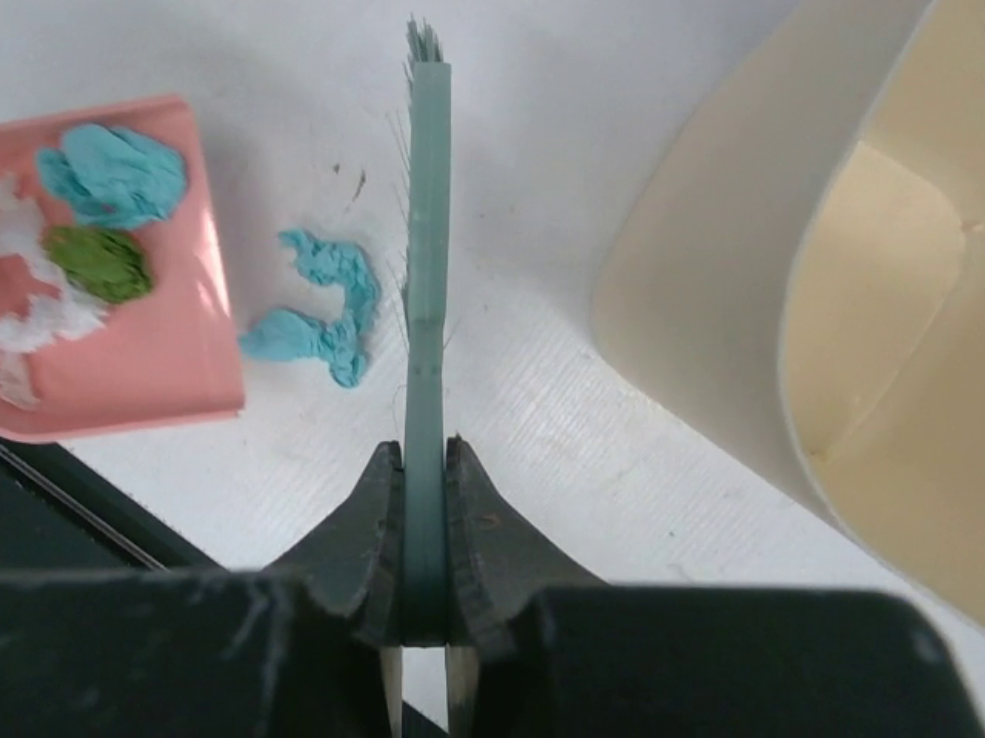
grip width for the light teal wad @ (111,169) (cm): 4.6
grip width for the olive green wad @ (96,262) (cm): 3.2
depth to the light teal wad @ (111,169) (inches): 11.3
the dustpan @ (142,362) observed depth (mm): 328
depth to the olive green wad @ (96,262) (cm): 29.9
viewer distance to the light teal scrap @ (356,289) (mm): 377
